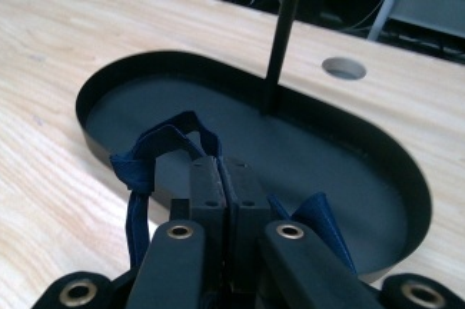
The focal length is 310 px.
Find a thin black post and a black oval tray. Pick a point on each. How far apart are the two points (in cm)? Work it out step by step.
Thin black post: at (278, 49), depth ≈ 24.7 cm
Black oval tray: at (346, 135), depth ≈ 26.6 cm
Gap in the image plane ≈ 9.2 cm
Depth gap = 26.6 - 24.7 = 1.9 cm
Distance = √(gap in the image plane² + depth gap²) = √(9.2² + 1.9²) = 9.4 cm
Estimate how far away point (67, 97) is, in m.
0.33
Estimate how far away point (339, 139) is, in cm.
27.3
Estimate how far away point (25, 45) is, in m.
0.41
